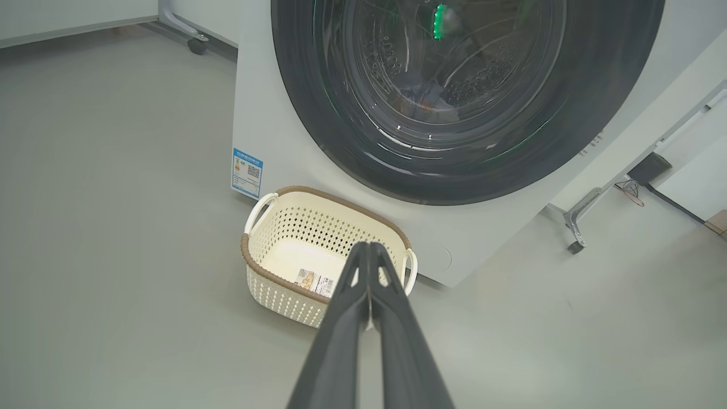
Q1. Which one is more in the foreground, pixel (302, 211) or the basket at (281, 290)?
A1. basket at (281, 290)

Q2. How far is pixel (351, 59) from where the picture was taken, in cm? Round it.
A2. 42

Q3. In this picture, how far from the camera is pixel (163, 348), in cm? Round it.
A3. 39

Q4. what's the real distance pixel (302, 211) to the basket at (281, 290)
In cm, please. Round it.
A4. 21

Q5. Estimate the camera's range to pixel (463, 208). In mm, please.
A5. 532

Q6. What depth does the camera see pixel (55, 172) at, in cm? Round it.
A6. 44

